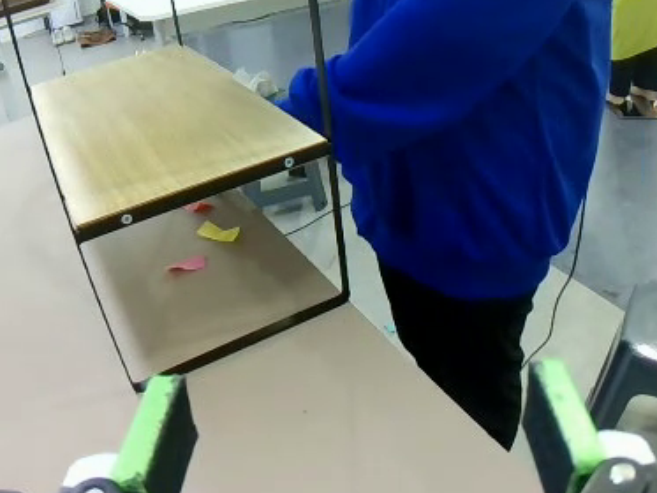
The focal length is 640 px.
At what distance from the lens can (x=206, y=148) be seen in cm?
49.7

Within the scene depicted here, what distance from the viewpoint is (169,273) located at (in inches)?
25.24

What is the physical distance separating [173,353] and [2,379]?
0.545 ft

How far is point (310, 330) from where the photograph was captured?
0.552 meters

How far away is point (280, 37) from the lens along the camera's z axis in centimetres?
392.8

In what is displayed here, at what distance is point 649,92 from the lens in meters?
2.738

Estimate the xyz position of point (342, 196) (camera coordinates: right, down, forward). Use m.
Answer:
(0.056, -0.199, 2.521)

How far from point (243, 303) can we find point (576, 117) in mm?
361

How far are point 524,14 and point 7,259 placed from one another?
0.613 meters

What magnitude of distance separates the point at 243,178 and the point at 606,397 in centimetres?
95.6

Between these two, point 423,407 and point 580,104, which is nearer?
point 423,407

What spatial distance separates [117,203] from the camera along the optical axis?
43.4cm

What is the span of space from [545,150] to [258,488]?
0.395 m

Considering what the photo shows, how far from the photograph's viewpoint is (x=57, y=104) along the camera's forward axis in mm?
638

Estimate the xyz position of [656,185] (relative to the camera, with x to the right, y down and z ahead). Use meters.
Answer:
(1.252, -0.216, 2.198)

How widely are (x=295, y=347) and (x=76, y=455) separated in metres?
0.202

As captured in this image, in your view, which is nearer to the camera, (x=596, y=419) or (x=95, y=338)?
(x=95, y=338)

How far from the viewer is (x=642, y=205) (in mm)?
2101

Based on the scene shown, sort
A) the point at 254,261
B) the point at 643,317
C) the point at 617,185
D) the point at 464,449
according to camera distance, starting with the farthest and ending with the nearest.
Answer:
1. the point at 617,185
2. the point at 643,317
3. the point at 254,261
4. the point at 464,449

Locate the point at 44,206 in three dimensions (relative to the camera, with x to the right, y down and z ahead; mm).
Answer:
(-377, -48, 786)

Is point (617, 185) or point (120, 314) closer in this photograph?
point (120, 314)

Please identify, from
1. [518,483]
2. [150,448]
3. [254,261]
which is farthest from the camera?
[254,261]

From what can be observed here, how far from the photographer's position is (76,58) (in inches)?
180.96
